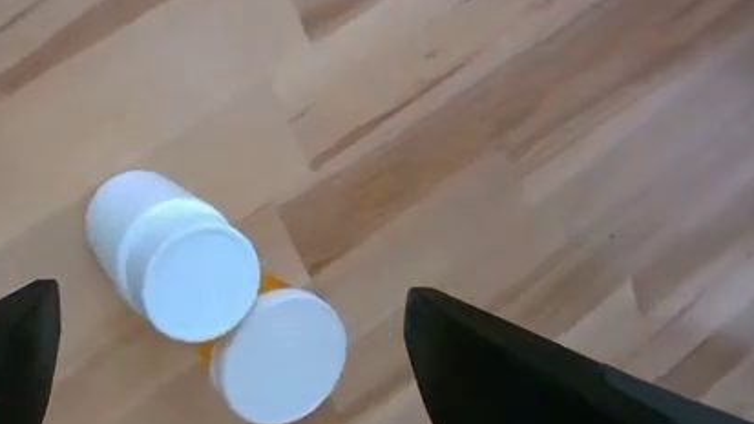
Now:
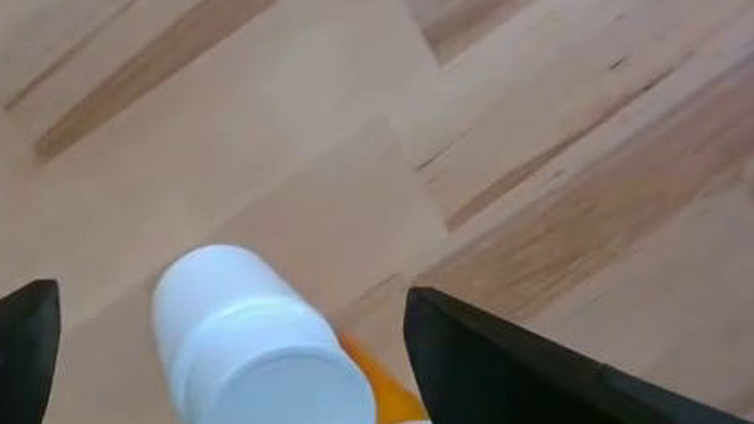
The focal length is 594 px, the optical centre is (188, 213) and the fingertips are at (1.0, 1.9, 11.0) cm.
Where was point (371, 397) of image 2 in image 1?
[257, 271]
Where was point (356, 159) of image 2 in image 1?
[248, 110]
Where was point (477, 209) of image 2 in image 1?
[332, 154]
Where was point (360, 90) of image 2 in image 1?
[253, 57]
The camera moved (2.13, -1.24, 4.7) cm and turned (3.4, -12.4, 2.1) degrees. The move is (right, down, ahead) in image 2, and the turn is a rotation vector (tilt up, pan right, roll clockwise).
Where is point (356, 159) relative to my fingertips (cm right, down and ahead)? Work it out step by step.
Same point in image 1: (248, 110)
Lens distortion: small
Corrected for the turn = (248, 110) rotated by (-3.4, 12.4, -2.1) degrees = (378, 138)
Disparity in x = 378 - 356 = 22 px
Pixels from centre = 378 - 188 = 190 px
Depth = (focal length * move right - pixels from centre * move ahead) / disparity = (594 * 2.13 - 190 * 4.7) / 22 = (1265.22 - 893) / 22 = 372.22 / 22 = 16.9 cm
Right of the camera = (x - centre x) * depth / focal length = (356 - 188) * 16.9 / 594 = 4.8 cm
Down from the camera = (y - centre y) * depth / focal length = (159 - 213) * 16.9 / 594 = -1.5 cm
From the fingertips = (right, down, depth) - fingertips = (4.8, -1.5, 16.9) - (1.0, 1.9, 11.0) = (3.8, -3.4, 5.9) cm
If I closed now, would that point be between the fingertips? no
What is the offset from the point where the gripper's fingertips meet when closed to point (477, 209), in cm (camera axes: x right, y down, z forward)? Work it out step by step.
Same point in image 1: (332, 154)
Lens distortion: small
Corrected for the turn = (332, 154) rotated by (-3.4, 12.4, -2.1) degrees = (475, 178)
Disparity in y = 178 - 209 = -31 px
Pixels from centre = 178 - 213 = -35 px
Depth = (focal length * move down - pixels from centre * move ahead) / disparity = (594 * (-1.24) - (-35) * 4.7) / (-31) = (-736.56 - (-164.5)) / (-31) = -572.06 / (-31) = 18.5 cm
Right of the camera = (x - centre x) * depth / focal length = (477 - 188) * 18.5 / 594 = 9.0 cm
Down from the camera = (y - centre y) * depth / focal length = (209 - 213) * 18.5 / 594 = -0.1 cm
From the fingertips = (right, down, depth) - fingertips = (9.0, -0.1, 18.5) - (1.0, 1.9, 11.0) = (8.0, -2.0, 7.5) cm
If I closed now, would that point be between the fingertips? no
